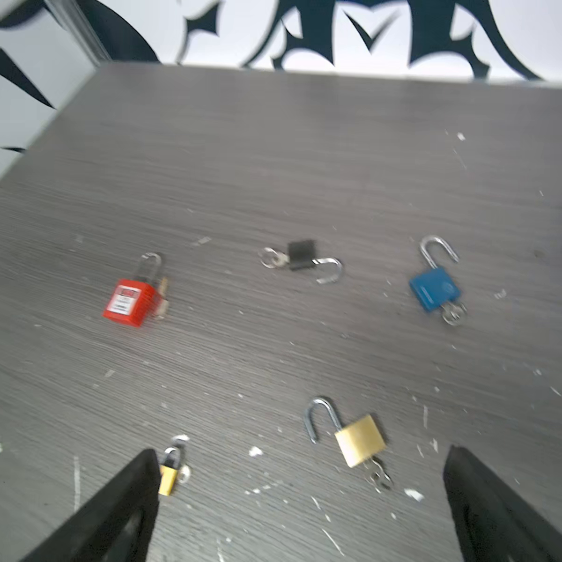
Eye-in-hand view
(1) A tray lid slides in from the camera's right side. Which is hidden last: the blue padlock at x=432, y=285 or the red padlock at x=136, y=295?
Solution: the red padlock
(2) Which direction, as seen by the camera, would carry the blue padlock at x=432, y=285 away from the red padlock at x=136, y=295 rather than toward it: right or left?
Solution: right
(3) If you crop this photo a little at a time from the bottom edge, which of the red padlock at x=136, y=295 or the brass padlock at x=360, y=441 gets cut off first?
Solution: the brass padlock
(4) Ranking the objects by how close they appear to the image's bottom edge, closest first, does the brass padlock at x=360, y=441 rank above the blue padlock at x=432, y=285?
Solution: yes
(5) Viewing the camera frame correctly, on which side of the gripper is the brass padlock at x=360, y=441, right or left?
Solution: right
